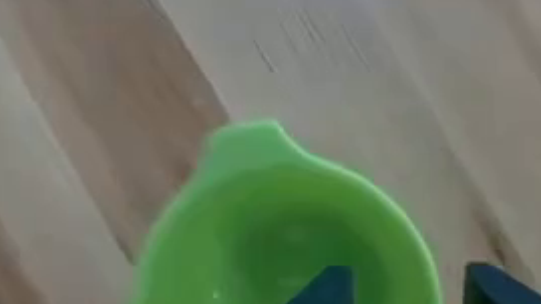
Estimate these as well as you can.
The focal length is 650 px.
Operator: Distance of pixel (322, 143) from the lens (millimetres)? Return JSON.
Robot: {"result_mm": 170}
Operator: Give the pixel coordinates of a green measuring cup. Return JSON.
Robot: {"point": [272, 268]}
